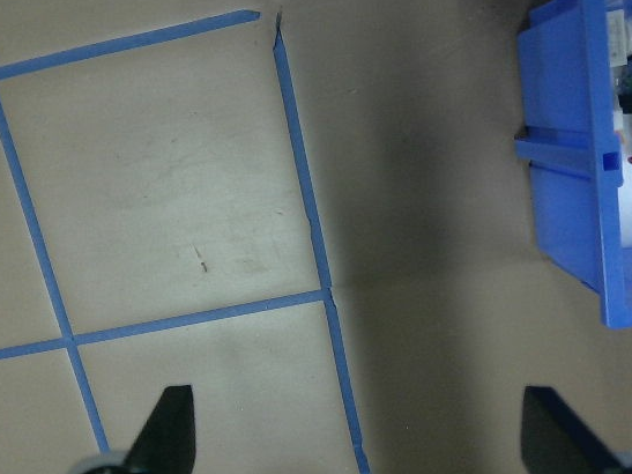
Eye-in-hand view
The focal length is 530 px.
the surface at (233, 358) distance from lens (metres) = 0.486
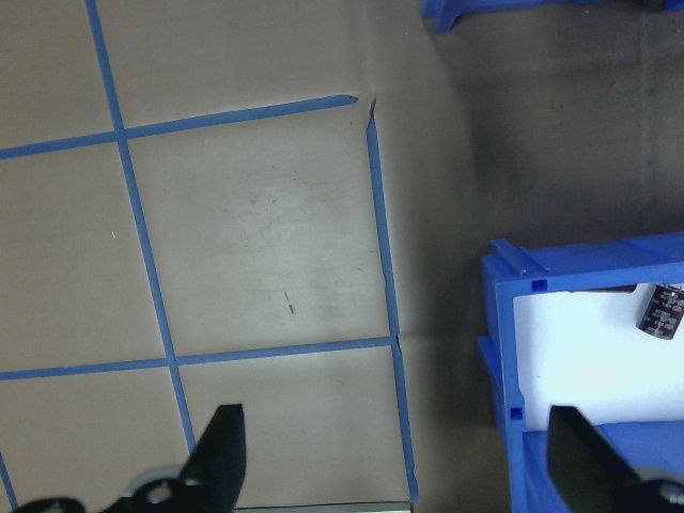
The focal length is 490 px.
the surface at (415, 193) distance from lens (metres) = 0.465
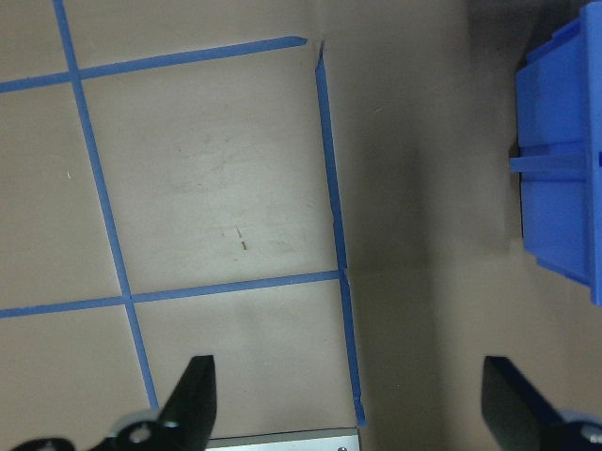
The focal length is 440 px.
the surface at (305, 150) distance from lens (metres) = 0.439
